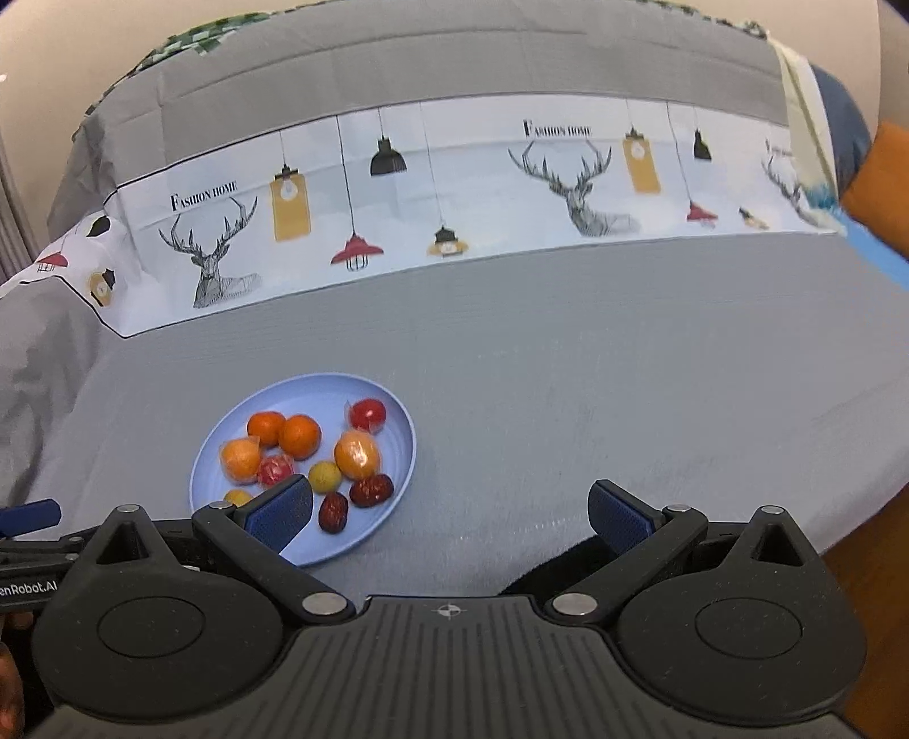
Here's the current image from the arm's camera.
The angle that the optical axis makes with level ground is 41°.
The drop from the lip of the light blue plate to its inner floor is 2.0 cm.
